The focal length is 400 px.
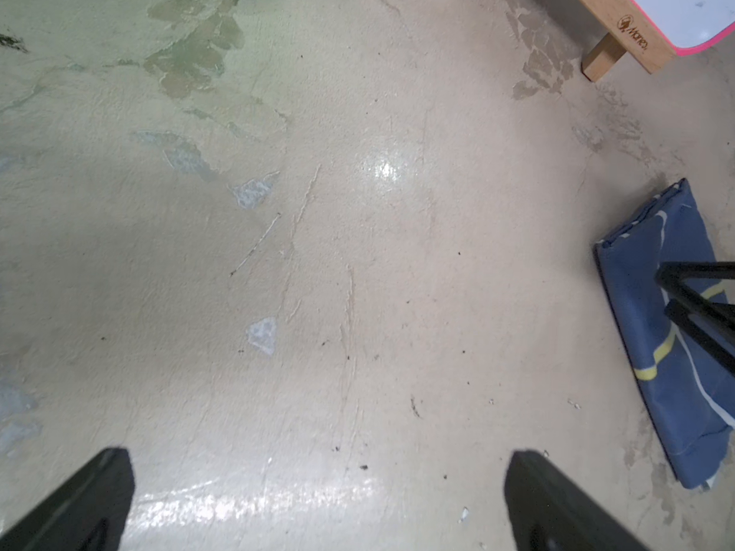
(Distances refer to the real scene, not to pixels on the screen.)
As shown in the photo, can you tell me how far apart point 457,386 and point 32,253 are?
0.236 meters

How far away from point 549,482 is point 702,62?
0.614 metres

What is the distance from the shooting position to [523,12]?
0.329 meters

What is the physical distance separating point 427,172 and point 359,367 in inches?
4.95

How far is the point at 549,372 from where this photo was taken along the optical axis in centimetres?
30.8

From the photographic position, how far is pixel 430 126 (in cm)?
26.7

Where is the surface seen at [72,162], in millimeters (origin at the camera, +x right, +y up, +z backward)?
(-130, 47, -159)

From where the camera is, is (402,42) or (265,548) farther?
(402,42)

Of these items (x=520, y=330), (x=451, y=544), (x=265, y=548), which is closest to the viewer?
(x=265, y=548)

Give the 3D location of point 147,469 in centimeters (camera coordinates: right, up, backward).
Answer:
(-9.6, -7.9, -16.9)

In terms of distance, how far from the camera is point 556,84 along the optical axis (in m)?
0.343

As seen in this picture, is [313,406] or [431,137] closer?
[313,406]

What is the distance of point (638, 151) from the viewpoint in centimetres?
40.1

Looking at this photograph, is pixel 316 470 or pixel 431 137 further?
pixel 431 137

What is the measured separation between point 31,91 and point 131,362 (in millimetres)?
119

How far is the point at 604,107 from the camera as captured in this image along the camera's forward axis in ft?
1.242

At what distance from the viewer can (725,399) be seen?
405mm

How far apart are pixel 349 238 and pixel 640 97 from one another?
0.367m

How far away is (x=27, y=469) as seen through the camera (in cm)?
14.7

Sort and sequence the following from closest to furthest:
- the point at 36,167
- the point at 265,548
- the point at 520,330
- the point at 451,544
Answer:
the point at 36,167 → the point at 265,548 → the point at 451,544 → the point at 520,330

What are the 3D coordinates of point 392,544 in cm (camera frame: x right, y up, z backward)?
(1.2, -13.8, -23.0)

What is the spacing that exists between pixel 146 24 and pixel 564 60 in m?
0.335

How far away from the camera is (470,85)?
29.0 centimetres
